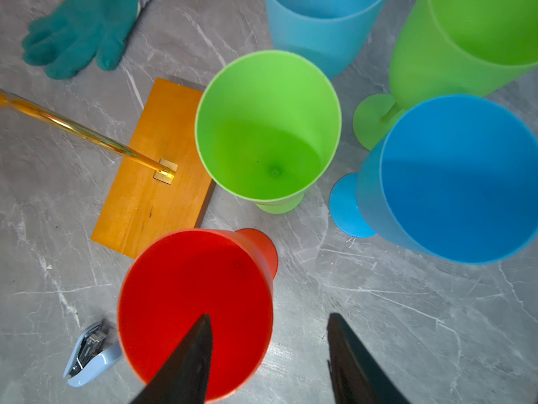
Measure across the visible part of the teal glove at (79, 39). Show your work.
Physical span ≈ 14.1 cm
Endpoints: (23, 39), (126, 39)
Span in pixels = 126 - 23 = 103 px
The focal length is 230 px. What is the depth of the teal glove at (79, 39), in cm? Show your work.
Depth = focal length × physical span / span in pixels = 230 × 14.1 / 103 = 31.5 cm
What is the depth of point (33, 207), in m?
0.314
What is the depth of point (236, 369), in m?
0.127
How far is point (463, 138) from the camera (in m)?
0.146
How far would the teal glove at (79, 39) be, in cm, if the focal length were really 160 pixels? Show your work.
Depth = focal length × physical span / span in pixels = 160 × 14.1 / 103 = 21.9 cm
